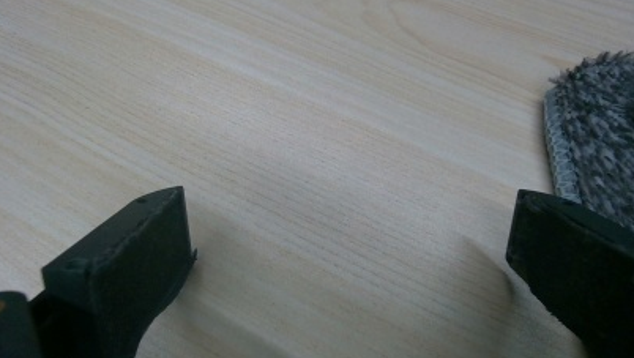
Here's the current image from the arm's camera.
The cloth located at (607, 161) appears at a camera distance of 106 mm.
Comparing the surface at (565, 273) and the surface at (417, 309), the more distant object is the surface at (417, 309).
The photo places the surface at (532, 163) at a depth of 119 mm.
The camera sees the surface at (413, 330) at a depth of 93 mm.
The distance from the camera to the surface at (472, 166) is 118 mm.
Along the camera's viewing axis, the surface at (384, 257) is 102 mm out.
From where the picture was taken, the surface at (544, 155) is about 121 mm away.
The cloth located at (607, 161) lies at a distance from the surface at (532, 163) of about 20 mm.
